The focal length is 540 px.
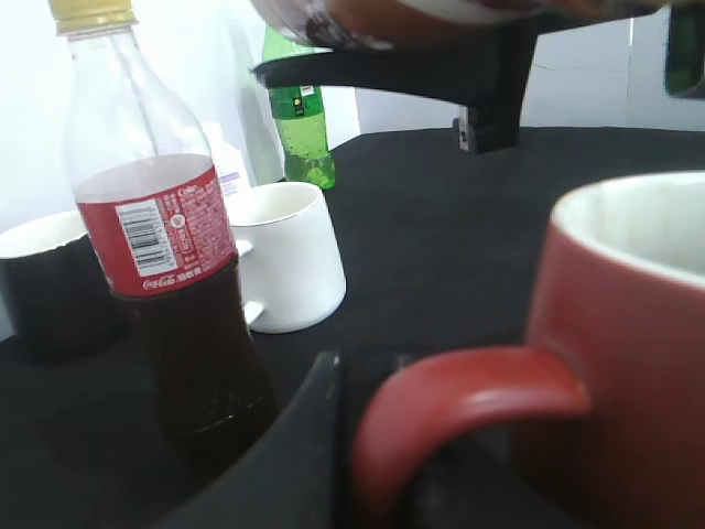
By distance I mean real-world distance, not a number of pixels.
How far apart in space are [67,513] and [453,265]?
29.1cm

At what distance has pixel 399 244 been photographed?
46.9 cm

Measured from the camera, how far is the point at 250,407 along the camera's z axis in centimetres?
26.4

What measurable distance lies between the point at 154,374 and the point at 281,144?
0.47m

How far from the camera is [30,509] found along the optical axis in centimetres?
26.9

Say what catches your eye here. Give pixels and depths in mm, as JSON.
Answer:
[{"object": "white mug", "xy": [284, 257], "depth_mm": 350}, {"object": "cola bottle", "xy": [166, 266], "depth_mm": 220}]

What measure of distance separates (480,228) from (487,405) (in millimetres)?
418

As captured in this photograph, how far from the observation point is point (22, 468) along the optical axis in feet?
0.97

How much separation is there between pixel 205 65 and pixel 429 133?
1.061 ft

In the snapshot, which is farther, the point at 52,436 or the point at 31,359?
the point at 31,359

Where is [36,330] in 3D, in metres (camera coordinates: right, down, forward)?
(-0.217, 0.058, 0.375)

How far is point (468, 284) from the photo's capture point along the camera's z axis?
1.289 ft

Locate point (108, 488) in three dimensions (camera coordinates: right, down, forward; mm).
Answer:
(-122, 121, 273)

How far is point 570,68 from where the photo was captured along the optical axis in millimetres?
690

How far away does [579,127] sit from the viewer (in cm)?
69.5

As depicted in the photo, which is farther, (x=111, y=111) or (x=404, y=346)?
(x=404, y=346)

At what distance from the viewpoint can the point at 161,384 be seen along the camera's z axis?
0.25 m

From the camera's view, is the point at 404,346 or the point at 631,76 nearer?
the point at 404,346
